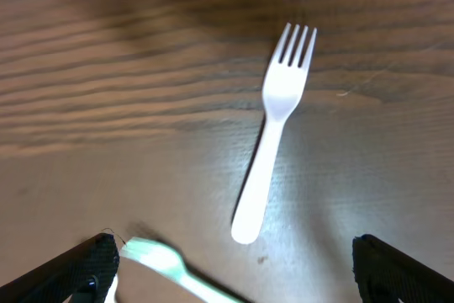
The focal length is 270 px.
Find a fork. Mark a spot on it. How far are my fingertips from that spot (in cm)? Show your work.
Where the fingertips would meet: at (227, 248), depth ≈ 9.5 cm
Fork: at (285, 78), depth ≈ 17.3 cm
Ahead = object depth − fingertip depth = 17.3 − 9.5 = 7.8 cm
Right of the fingertips ≈ 3.6 cm
Down from the fingertips ≈ -8.0 cm
Total distance = √(ahead² + right² + down²) = √(7.8² + 3.6² + (-8.0)²) = 11.7 cm
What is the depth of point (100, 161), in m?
0.21
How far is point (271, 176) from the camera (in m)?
0.20
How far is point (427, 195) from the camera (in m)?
0.20
